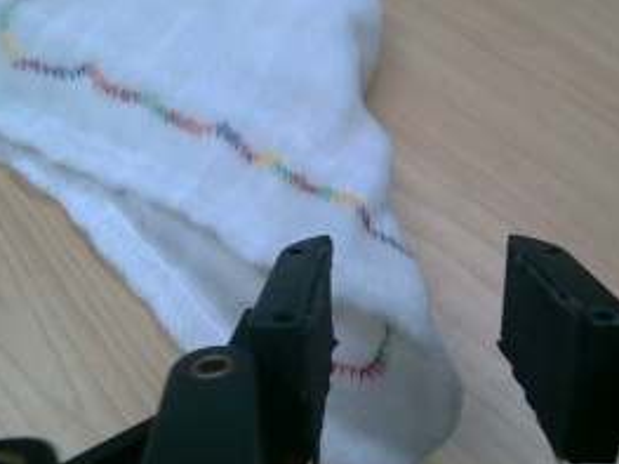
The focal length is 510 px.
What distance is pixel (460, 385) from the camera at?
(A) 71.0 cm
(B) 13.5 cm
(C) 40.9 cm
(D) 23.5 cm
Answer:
B
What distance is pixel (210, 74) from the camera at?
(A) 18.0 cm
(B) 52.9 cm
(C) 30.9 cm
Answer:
A
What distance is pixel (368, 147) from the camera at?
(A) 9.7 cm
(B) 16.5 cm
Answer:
B
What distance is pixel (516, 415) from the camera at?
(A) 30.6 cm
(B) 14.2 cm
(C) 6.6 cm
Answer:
B
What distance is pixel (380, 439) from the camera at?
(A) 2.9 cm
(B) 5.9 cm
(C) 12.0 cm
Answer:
C
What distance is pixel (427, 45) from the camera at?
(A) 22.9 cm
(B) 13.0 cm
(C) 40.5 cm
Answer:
A
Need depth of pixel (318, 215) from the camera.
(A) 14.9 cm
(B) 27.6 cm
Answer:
A
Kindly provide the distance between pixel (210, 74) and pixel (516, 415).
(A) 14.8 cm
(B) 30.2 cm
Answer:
A
